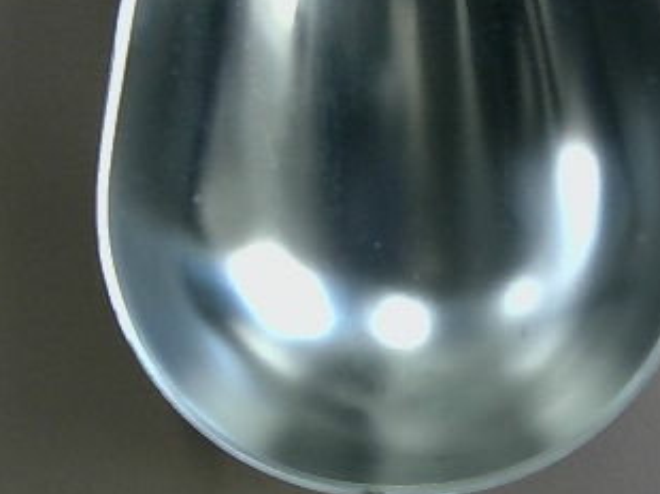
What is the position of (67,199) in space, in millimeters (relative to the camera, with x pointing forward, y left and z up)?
(210, 55, 10)

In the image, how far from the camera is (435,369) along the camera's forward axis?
17.9 centimetres

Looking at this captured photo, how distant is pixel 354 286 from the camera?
184mm

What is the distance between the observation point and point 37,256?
0.213 m

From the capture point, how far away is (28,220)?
0.695 feet

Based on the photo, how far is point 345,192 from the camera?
7.32 inches

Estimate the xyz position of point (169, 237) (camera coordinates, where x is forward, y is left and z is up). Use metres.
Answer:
(0.179, 0.029, 0.002)

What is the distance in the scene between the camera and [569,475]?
20.2 centimetres

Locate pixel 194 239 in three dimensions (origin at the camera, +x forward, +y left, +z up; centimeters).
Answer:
(18.2, 2.4, 0.1)

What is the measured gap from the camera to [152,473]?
8.44 inches

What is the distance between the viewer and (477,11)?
184 millimetres

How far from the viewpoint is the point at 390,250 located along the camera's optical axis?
0.185 m
